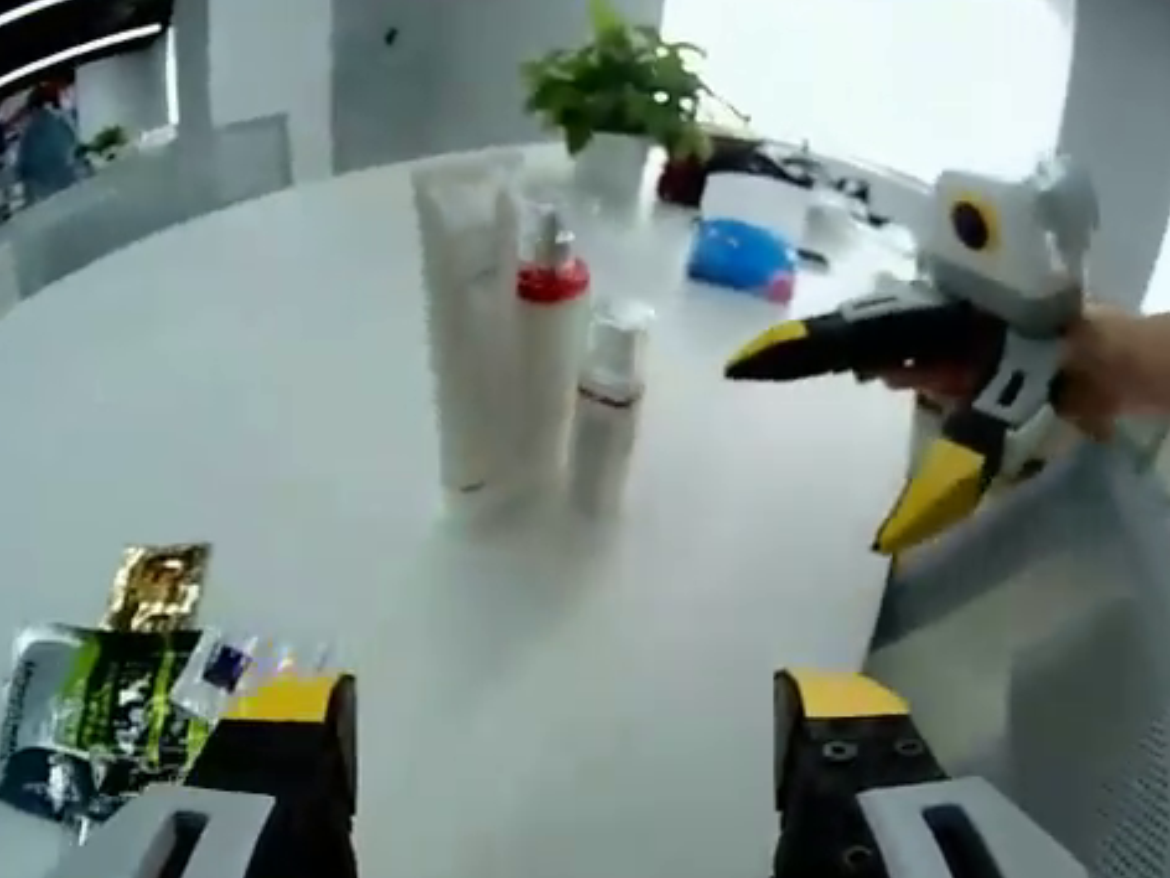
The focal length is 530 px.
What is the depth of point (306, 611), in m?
0.234
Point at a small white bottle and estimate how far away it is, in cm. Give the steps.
Position in the image: (613, 365)
Edge pixels: (575, 406), (637, 413)
Apparent span = √((637 - 575)² + (413 - 406)²) = 62 px
Actual span ≈ 2.9 cm
Distance = focal length · actual span / apparent span = 530 · 2.9 / 62 = 24.8 cm
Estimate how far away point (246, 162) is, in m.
1.441
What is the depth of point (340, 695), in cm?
9.4
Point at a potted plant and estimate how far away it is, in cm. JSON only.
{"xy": [620, 93], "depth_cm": 74.2}
